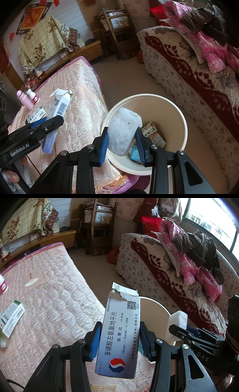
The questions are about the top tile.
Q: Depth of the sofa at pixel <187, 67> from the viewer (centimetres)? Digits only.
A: 34.0
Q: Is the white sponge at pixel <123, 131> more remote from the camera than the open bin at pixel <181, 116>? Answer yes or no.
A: No
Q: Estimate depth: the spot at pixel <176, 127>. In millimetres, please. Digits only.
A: 271
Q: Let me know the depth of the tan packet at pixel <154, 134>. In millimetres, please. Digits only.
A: 416
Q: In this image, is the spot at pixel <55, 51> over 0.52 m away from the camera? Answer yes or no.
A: Yes
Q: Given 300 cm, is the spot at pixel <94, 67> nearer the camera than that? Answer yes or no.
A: Yes
